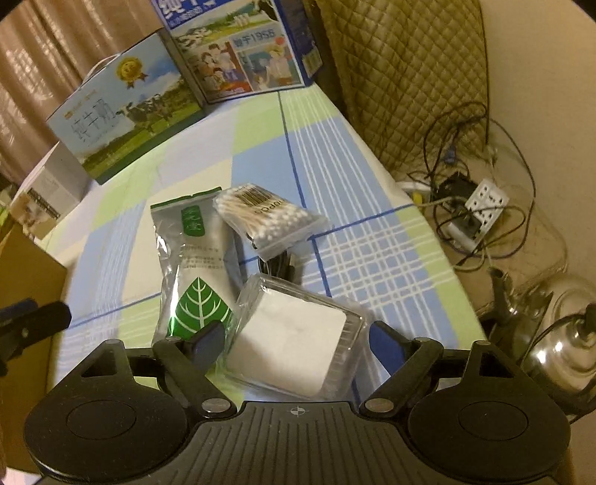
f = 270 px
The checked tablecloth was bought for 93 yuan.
Estimate the distance from the camera to the green leaf at pixel x=193, y=313. Measure in inches. Leave out the unit.
=> 7.3
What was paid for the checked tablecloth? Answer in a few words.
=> 93 yuan
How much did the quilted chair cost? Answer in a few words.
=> Can't tell from the photo.
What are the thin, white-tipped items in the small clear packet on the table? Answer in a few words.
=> Cotton swabs
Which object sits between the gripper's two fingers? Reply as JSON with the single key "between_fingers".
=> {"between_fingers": "clear plastic container with white contents"}
